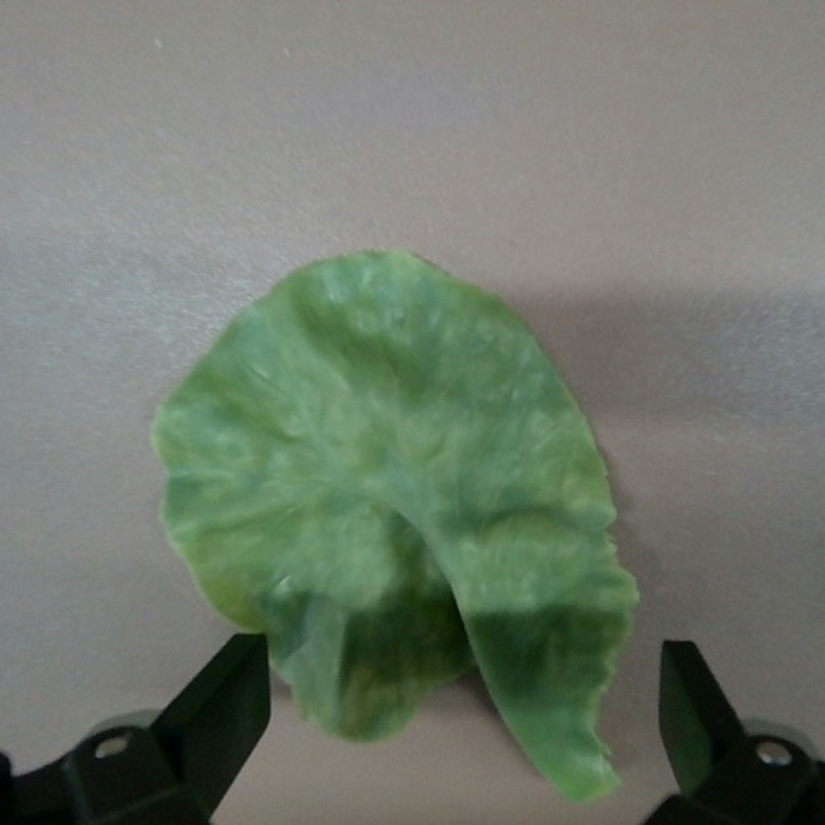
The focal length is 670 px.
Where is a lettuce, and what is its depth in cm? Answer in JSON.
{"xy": [389, 518], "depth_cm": 16.1}
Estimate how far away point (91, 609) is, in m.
0.168
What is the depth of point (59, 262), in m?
0.157
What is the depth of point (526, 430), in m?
0.159
